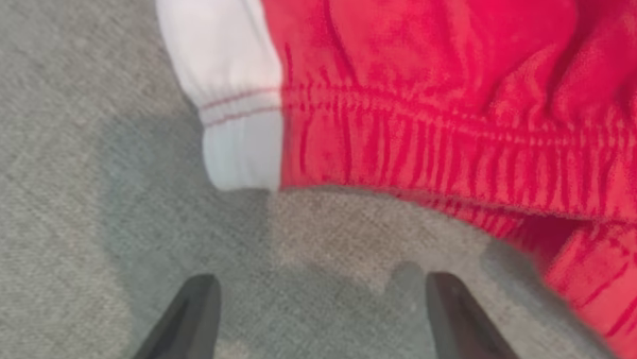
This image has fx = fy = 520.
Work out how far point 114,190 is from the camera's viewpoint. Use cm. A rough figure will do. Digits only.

11

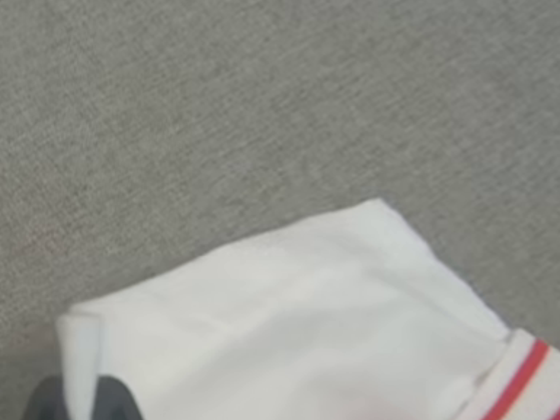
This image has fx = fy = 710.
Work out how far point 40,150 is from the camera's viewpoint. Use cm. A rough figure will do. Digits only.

16

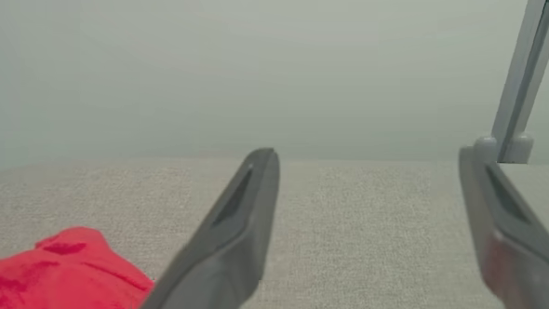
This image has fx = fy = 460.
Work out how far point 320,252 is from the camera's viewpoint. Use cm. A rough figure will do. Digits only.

35

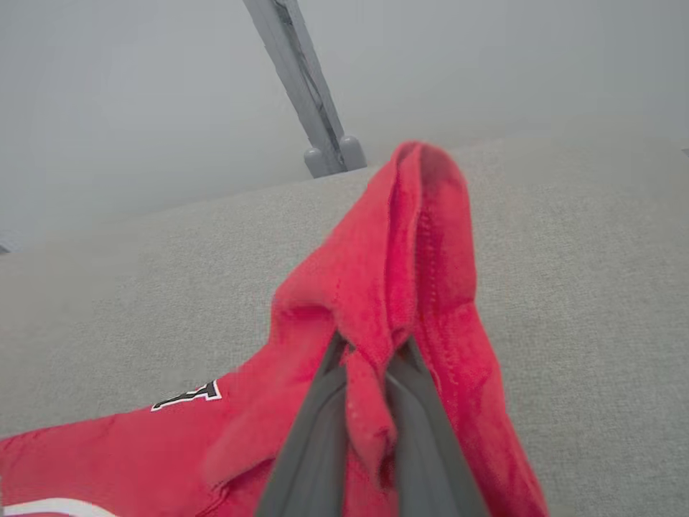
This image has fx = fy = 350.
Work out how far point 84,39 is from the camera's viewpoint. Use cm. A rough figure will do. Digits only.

58

